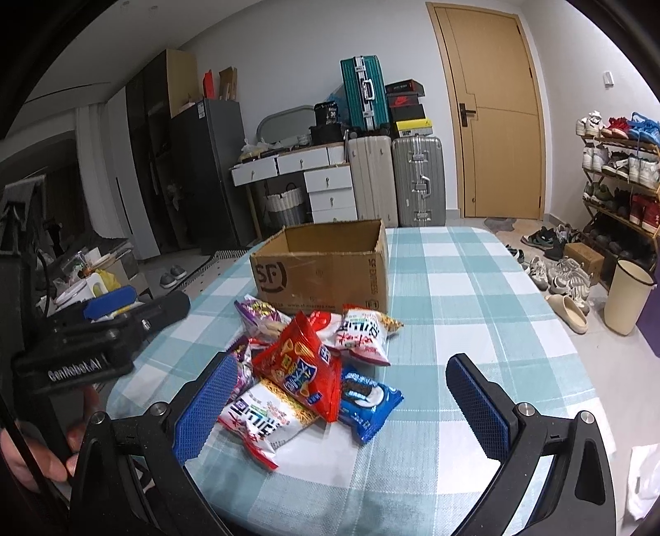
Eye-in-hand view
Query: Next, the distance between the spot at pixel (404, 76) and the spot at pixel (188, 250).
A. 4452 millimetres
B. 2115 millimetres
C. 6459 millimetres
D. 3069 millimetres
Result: D. 3069 millimetres
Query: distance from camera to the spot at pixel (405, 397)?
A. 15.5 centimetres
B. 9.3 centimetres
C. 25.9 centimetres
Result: C. 25.9 centimetres
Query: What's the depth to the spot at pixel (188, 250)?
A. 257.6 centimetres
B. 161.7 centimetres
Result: A. 257.6 centimetres
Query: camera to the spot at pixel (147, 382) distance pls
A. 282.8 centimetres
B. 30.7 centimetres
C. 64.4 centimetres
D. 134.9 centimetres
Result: B. 30.7 centimetres
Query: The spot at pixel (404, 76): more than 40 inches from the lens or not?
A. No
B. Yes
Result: B. Yes
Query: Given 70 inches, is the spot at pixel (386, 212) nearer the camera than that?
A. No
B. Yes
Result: A. No
